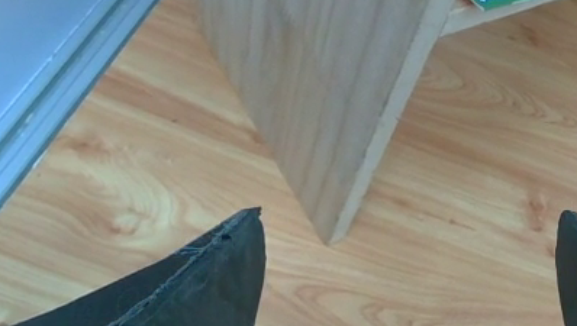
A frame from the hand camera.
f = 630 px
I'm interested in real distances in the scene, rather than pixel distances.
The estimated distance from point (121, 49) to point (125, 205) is one hundred twenty-four millimetres.
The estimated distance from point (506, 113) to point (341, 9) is two hundred fifty-eight millimetres.
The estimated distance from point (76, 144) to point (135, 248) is eighty-three millimetres.
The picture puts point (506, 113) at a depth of four hundred eighty-five millimetres.
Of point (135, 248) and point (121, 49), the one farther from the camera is point (121, 49).
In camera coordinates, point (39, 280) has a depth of three hundred eighty-seven millimetres.
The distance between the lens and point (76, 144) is four hundred thirty-two millimetres.
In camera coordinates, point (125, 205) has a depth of four hundred fifteen millimetres.
